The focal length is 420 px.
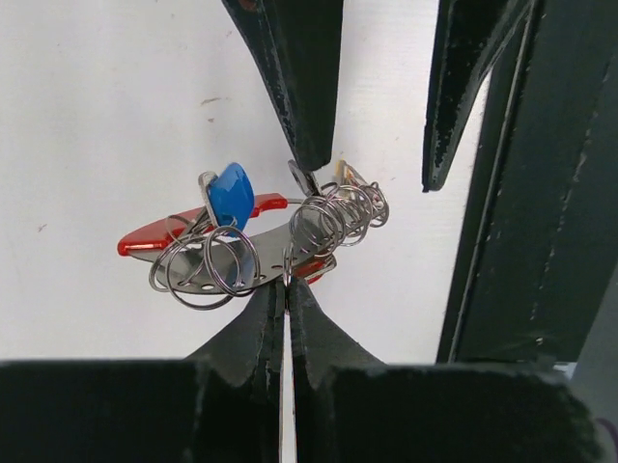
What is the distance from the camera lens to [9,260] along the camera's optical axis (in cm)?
41.7

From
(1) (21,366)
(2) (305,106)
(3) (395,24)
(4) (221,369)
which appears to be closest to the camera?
(1) (21,366)

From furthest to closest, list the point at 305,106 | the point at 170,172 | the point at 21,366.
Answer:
1. the point at 170,172
2. the point at 305,106
3. the point at 21,366

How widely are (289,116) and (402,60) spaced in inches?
10.75

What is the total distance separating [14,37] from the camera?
0.337 metres

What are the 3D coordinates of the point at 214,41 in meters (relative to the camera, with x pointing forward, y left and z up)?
(0.338, 0.077, 0.154)

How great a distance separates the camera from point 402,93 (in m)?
0.352

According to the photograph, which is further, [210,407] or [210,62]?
[210,62]

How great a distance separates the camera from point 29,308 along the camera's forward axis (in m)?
0.438

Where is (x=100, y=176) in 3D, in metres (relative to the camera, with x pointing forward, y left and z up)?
(0.382, 0.194, 0.052)

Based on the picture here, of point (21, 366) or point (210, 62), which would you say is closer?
point (21, 366)

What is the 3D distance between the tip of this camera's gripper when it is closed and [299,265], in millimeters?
9

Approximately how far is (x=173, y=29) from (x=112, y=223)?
0.614ft

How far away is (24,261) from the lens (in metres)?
0.417

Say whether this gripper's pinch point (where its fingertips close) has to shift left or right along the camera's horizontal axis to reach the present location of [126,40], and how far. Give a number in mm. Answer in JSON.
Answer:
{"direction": "left", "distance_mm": 142}

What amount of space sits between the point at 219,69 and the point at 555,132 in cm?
28.9

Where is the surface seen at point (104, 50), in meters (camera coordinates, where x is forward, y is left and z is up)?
(0.341, 0.170, 0.150)

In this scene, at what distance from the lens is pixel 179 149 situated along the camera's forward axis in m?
0.372

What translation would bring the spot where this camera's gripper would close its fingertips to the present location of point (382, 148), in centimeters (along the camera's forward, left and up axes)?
(22.0, -7.1, 9.3)

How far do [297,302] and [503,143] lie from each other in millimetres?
325

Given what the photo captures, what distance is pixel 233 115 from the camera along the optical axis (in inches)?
14.16

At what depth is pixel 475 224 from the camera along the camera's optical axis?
0.399 m

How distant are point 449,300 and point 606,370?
0.200 metres

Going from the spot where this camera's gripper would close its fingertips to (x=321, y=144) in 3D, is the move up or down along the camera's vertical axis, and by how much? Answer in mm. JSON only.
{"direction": "up", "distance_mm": 44}

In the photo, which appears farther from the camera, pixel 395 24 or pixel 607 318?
pixel 607 318

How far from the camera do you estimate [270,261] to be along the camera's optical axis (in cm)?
14.2
